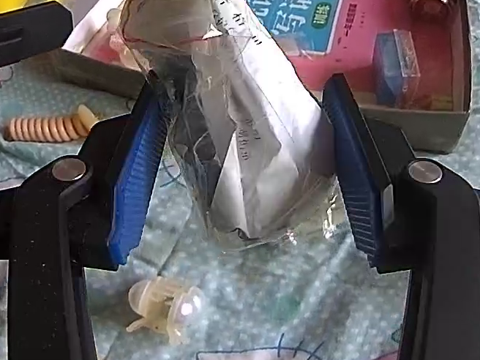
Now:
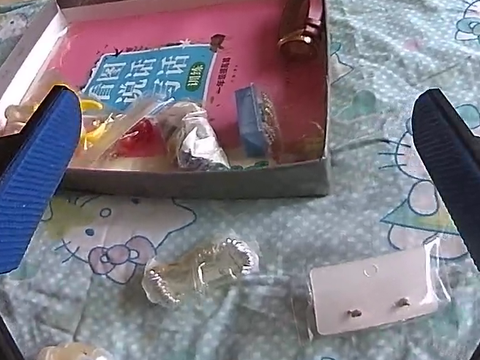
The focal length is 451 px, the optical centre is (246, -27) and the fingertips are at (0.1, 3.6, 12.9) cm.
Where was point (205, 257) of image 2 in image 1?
[334, 199]
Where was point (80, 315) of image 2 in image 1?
[172, 247]
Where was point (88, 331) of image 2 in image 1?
[178, 267]
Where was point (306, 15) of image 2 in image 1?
out of view
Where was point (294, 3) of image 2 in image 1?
out of view
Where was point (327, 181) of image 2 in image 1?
[457, 139]
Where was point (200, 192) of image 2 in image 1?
[330, 131]
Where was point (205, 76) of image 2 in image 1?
[332, 17]
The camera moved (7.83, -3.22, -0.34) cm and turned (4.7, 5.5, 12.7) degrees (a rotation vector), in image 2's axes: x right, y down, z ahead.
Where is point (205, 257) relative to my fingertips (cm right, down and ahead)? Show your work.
Match in image 1: (334, 199)
Lens distortion: too large to triangulate
Estimated depth ≈ 21.9 cm
Right of the camera ≈ -2.3 cm
Down from the camera ≈ 16.3 cm
From the fingertips = (right, down, depth) - fingertips = (-2.3, 16.3, 21.9) - (0.1, 3.6, 12.9) = (-2.4, 12.7, 9.0) cm
Between the fingers? no
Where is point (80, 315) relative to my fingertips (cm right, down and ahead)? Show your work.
Match in image 1: (172, 247)
Lens distortion: too large to triangulate
Estimated depth ≈ 20.5 cm
Right of the camera ≈ -10.3 cm
Down from the camera ≈ 21.3 cm
From the fingertips = (right, down, depth) - fingertips = (-10.3, 21.3, 20.5) - (0.1, 3.6, 12.9) = (-10.4, 17.7, 7.6) cm
Between the fingers? no
